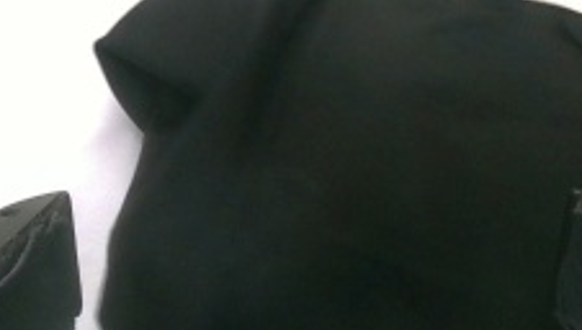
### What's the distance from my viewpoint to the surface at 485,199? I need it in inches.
It's about 6.7 in away.

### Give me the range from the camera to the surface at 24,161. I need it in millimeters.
Somewhere near 189 mm.

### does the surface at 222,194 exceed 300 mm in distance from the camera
no

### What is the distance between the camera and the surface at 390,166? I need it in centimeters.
The depth is 17.2 cm.

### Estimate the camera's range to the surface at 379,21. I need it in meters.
0.195 m from the camera.

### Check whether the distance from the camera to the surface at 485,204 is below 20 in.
yes

